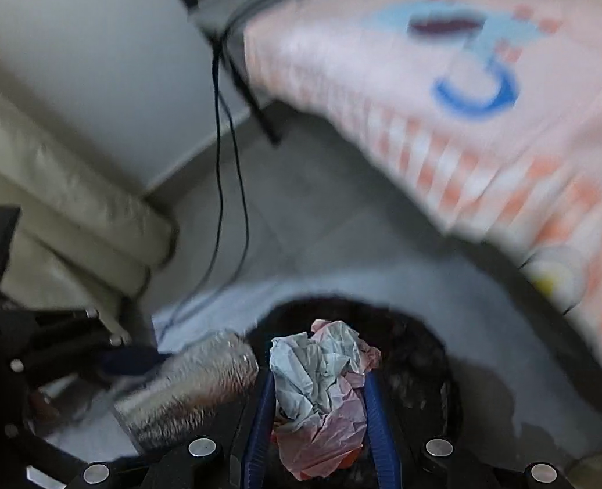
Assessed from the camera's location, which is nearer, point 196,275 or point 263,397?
point 263,397

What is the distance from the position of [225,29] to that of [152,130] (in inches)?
16.88

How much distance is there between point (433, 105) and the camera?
152 millimetres

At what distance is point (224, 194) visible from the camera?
0.785m

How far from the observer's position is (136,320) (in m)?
0.699

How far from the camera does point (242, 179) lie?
78.7cm

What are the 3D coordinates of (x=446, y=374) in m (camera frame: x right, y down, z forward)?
(0.118, 0.103, 0.259)

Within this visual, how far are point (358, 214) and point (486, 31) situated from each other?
17.89 inches

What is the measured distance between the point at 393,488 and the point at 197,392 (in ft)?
0.397

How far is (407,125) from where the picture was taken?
0.169 meters

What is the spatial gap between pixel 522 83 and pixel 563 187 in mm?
78

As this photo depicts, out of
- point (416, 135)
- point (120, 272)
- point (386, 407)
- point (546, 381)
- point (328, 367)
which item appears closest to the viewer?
point (386, 407)

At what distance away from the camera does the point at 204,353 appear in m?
0.175

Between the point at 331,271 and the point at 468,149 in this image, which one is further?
the point at 331,271

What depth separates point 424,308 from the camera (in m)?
0.482

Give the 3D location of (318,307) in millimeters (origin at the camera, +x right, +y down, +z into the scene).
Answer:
(18, 64, 359)

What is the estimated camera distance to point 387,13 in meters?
0.216

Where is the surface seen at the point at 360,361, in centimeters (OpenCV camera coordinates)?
(2.2, 4.2, 12.4)

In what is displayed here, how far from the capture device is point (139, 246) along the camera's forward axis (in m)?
0.683

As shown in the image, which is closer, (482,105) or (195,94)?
(482,105)

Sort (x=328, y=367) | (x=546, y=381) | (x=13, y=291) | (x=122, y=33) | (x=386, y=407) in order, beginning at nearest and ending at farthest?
(x=386, y=407) → (x=328, y=367) → (x=546, y=381) → (x=13, y=291) → (x=122, y=33)

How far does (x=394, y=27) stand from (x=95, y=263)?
2.143ft

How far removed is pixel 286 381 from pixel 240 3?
0.472 metres
